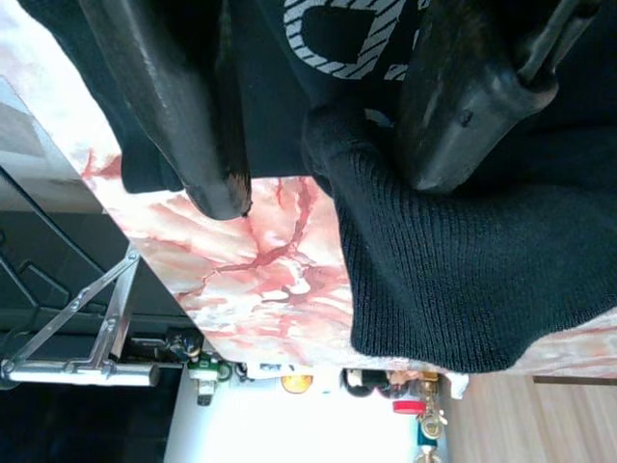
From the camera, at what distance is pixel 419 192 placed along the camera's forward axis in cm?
7.9

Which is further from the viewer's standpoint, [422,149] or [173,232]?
[173,232]

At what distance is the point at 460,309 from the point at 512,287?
0.02 metres

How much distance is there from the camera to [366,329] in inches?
3.93

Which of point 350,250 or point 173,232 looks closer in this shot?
point 350,250

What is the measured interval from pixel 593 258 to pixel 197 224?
0.23 meters

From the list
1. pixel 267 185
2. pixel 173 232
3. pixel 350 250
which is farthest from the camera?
pixel 173 232

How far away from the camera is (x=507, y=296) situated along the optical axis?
92 mm

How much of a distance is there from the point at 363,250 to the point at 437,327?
25 mm

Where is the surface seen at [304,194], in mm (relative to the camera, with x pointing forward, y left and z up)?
(226, 3, 27)

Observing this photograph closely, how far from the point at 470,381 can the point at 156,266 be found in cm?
96.3

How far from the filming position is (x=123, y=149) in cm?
18.9

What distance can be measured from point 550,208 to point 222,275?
28.5 centimetres

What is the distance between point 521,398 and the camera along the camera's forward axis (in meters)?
0.82

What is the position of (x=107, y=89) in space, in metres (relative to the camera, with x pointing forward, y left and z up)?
(0.158, 0.084, 0.063)

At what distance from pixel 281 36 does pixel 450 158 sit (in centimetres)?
7.8

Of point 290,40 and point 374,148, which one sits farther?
point 290,40

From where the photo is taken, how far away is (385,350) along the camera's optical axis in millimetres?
100

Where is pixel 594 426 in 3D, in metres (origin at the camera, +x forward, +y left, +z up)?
(0.724, -0.539, -0.352)

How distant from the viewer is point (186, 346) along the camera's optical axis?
1041 mm

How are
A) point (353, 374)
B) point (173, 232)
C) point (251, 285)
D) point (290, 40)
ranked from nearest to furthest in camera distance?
point (290, 40)
point (173, 232)
point (251, 285)
point (353, 374)

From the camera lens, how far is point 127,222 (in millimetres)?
259

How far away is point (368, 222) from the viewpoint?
0.08 meters
